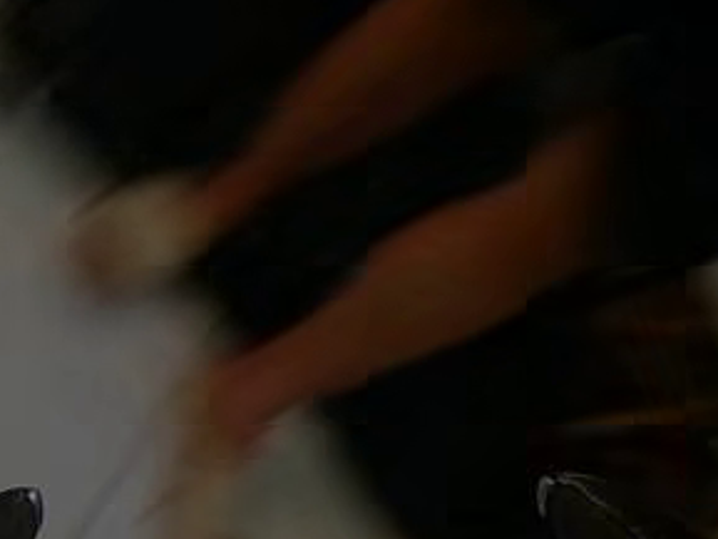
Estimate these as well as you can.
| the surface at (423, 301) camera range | 37.0in |
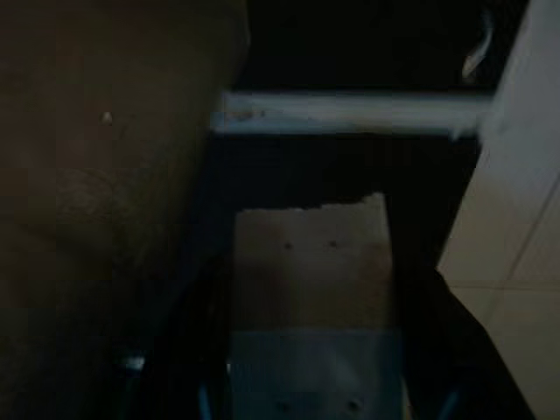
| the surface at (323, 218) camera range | 3.8in |
